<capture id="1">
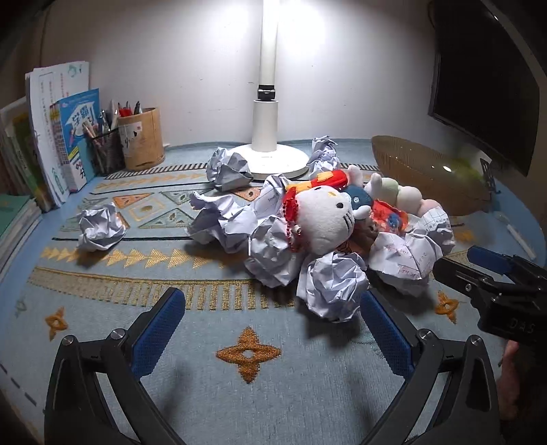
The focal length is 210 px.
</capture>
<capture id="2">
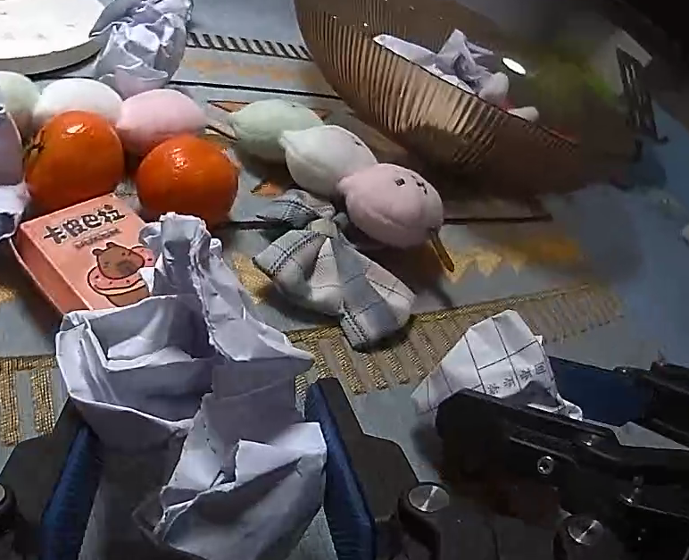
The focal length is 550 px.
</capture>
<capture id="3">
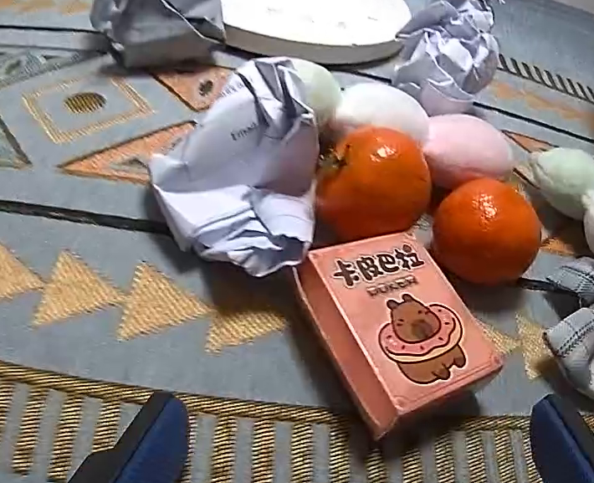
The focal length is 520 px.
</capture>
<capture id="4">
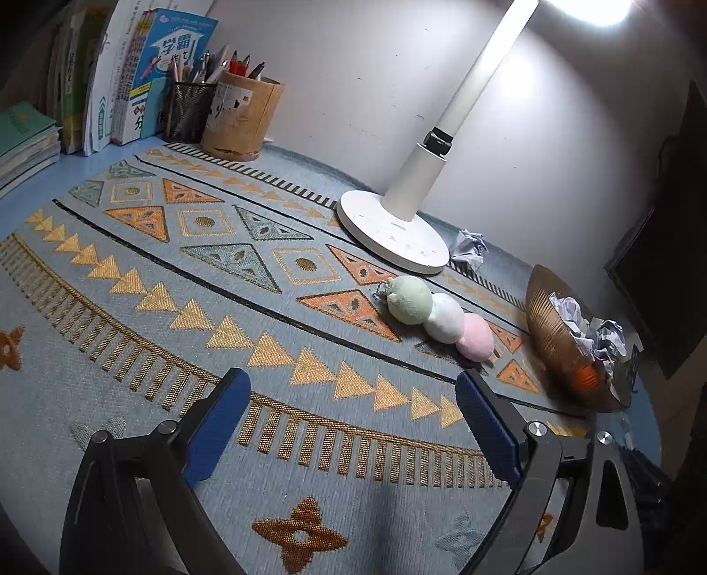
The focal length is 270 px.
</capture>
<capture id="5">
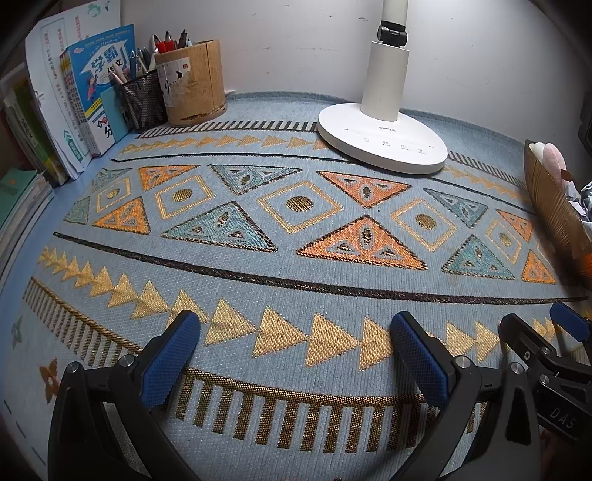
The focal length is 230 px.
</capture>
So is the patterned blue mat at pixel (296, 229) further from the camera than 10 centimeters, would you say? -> Yes
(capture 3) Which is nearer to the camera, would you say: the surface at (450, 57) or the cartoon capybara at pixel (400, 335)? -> The cartoon capybara at pixel (400, 335)
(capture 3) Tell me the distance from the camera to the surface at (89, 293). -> ~14.8 centimeters
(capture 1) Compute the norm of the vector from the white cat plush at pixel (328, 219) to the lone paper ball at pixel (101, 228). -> ~23.2 centimeters
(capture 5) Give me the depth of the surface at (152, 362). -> ~6.2 centimeters
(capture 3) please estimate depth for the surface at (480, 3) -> ~31.8 centimeters
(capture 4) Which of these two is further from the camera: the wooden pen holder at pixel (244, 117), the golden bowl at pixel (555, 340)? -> The wooden pen holder
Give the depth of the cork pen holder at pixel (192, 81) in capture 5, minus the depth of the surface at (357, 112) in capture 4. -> -12.0 centimeters
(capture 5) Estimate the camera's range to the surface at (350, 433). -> ~7.8 centimeters
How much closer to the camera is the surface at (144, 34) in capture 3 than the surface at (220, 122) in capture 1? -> 19.9 centimeters
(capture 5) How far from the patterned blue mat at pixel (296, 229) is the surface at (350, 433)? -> ~12.5 centimeters
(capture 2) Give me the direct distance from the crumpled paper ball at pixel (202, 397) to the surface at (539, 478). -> ~9.3 centimeters
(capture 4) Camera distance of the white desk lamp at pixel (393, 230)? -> ~31.2 centimeters
